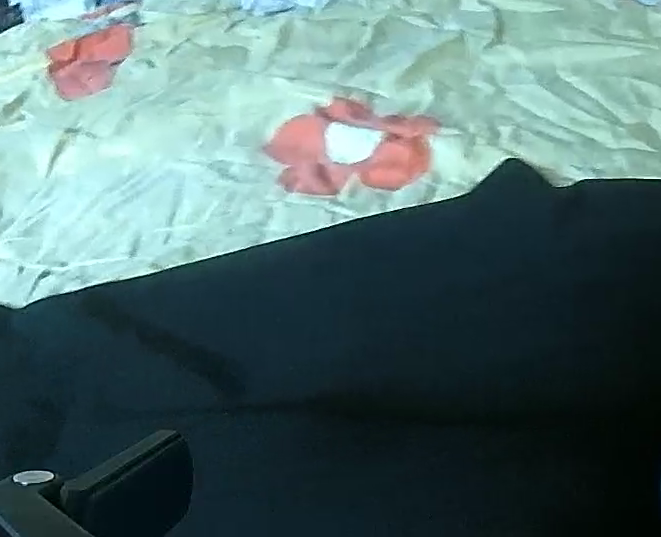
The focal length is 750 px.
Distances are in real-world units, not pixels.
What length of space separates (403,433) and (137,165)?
26.5 centimetres

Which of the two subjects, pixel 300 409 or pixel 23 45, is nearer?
pixel 300 409

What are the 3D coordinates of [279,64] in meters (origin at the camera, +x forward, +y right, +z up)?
(0.499, -0.037, 0.140)

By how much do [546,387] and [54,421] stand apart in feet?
0.556

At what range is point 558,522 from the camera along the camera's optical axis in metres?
0.190

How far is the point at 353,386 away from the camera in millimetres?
234

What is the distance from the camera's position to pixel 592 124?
1.185 ft

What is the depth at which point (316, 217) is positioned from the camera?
0.340 meters

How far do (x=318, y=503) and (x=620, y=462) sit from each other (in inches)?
3.51

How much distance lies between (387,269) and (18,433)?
14.6cm

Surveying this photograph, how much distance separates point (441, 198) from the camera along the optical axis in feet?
1.083

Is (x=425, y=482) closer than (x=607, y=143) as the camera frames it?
Yes

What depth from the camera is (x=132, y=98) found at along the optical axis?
1.652 ft

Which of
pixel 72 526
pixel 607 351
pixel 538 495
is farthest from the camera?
pixel 607 351

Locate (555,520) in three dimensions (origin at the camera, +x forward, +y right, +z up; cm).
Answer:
(19.1, 6.1, -7.0)

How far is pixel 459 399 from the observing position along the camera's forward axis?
8.83 inches

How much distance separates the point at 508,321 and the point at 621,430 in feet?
0.174

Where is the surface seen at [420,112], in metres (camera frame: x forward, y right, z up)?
(0.403, 0.049, 0.086)

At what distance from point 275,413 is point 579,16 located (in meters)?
0.379

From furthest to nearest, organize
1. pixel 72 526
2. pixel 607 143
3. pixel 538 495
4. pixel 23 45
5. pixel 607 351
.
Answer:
pixel 23 45, pixel 607 143, pixel 607 351, pixel 538 495, pixel 72 526

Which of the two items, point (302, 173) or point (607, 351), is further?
point (302, 173)

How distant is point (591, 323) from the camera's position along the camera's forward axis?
0.768 feet

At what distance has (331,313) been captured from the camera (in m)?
0.252
